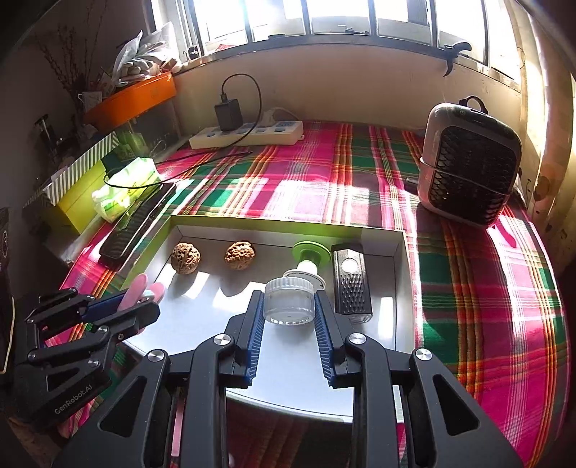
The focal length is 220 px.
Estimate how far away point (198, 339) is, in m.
0.16
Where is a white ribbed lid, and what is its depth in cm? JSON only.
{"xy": [289, 284], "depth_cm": 11.1}
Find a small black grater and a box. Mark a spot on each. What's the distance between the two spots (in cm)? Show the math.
Small black grater: pixel (351, 288), depth ≈ 15.6 cm
Box: pixel (403, 288), depth ≈ 15.2 cm
Offset across the image ≈ 4.2 cm
Depth offset = 15.6 - 15.2 = 0.4 cm
Distance = √(offset across the image² + depth offset²) = √(4.2² + 0.4²) = 4.2 cm
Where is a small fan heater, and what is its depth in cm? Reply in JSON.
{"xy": [468, 176], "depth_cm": 16.3}
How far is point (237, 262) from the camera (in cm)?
19.1
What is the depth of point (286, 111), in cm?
44.1
